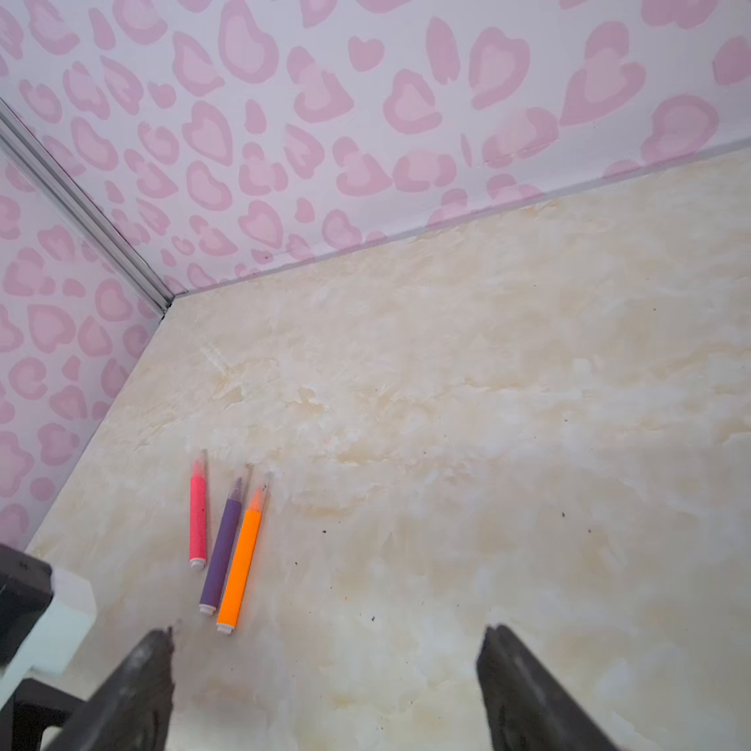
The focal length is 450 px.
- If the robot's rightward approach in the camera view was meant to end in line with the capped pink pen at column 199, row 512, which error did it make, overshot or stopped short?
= overshot
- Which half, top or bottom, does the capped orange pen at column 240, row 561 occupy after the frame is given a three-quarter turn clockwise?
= bottom
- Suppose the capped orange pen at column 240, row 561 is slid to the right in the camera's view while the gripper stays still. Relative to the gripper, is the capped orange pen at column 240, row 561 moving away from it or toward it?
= toward it
